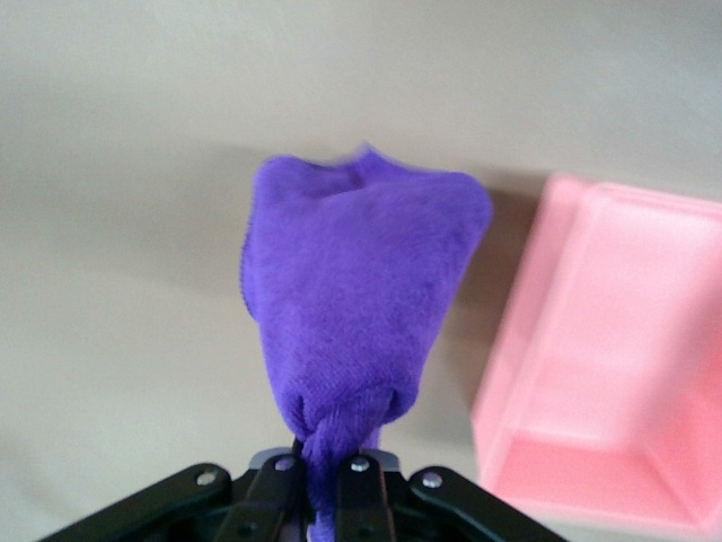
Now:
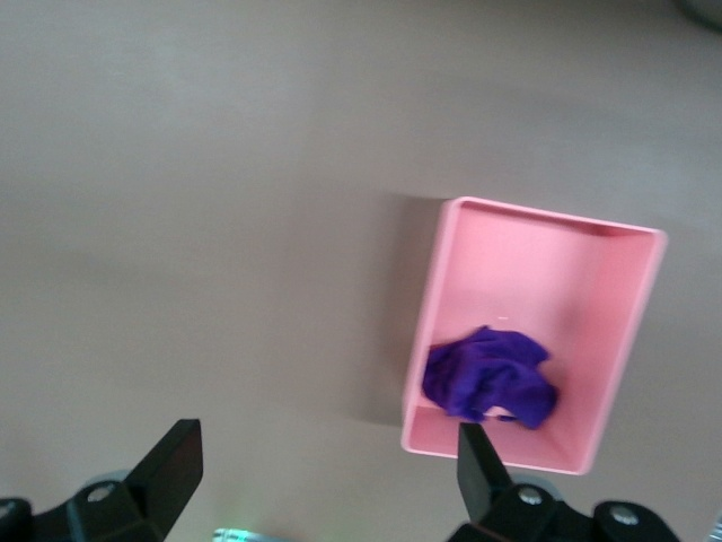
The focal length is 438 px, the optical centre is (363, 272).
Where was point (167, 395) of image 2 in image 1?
[182, 412]
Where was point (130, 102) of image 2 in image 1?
[96, 31]
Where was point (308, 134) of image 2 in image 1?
[359, 80]
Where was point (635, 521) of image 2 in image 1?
on the gripper
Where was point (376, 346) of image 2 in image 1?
[441, 362]
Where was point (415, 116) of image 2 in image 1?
[521, 51]
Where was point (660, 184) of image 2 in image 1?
out of view
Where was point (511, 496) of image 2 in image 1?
on the gripper
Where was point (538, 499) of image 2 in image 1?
on the gripper
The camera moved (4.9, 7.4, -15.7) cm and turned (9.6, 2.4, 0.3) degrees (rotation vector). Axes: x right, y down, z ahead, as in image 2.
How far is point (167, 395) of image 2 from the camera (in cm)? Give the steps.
Match in image 1: (182, 412)
Lens distortion: small
With the camera's turn undone = (182, 412) rotated by (-9.6, -2.4, -0.3) degrees = (147, 503)
Shift in y = 503 - 395 = 108 px
Pixels from centre = 503 - 272 = 231 px
Depth = (focal length * move down - pixels from centre * move ahead) / shift = (438 * 7.4 - 231 * (-15.7)) / 108 = (3241.2 - (-3626.7)) / 108 = 6867.9 / 108 = 63.6 cm
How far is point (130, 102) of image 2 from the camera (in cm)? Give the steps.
Match in image 1: (96, 31)
Lens distortion: small
With the camera's turn undone = (96, 31) rotated by (-9.6, -2.4, -0.3) degrees = (90, 116)
Shift in x = 90 - 130 = -40 px
Pixels from centre = 90 - 363 = -273 px
Depth = (focal length * move right - pixels from centre * move ahead) / shift = (438 * 4.9 - (-273) * (-15.7)) / (-40) = (2146.2 - 4286.1) / (-40) = -2139.9 / (-40) = 53.5 cm
